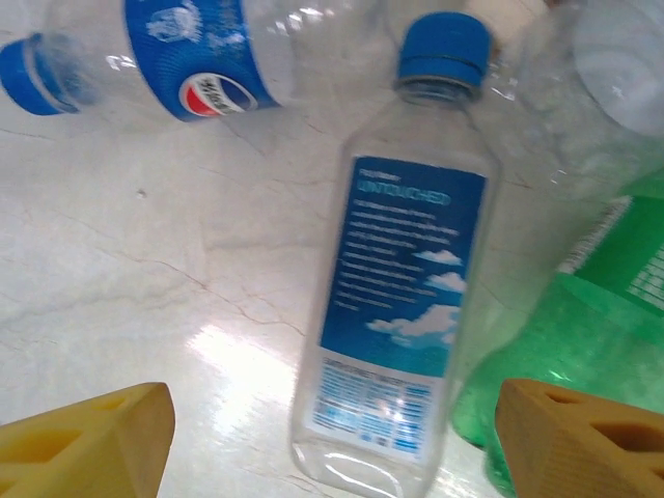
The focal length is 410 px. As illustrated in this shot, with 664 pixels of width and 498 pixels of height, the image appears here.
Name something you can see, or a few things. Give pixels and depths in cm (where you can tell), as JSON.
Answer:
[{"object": "clear blue-labelled bottle", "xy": [398, 258]}, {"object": "table", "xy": [125, 279], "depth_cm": 19.7}]

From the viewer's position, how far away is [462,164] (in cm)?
12.2

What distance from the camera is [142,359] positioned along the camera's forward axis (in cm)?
19.6

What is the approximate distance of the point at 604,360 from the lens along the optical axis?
123 millimetres

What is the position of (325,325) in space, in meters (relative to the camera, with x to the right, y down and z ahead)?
(-0.001, 0.024, 0.131)

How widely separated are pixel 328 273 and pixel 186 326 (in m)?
0.10

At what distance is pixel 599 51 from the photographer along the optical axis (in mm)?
120

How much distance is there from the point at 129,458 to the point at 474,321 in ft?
0.46

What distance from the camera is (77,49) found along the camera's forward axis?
0.15 m

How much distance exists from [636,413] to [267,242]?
0.14 m

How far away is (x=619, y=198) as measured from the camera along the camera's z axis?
145 mm

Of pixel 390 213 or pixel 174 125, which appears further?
pixel 174 125

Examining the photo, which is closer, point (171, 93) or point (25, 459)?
point (25, 459)

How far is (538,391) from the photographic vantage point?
8.1 cm

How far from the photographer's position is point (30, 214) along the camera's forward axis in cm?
20.5

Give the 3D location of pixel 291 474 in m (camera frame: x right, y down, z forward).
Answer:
(-0.017, 0.103, 0.185)

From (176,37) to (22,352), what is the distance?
0.588ft
